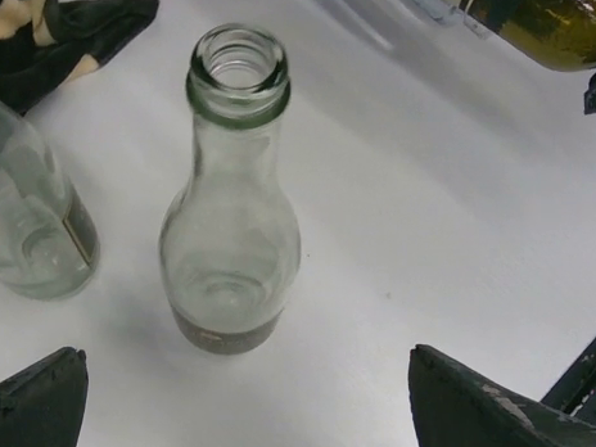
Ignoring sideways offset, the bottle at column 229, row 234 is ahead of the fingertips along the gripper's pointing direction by 0.096 meters.
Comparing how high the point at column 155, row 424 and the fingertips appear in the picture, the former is lower.
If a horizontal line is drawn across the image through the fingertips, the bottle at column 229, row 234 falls above it.
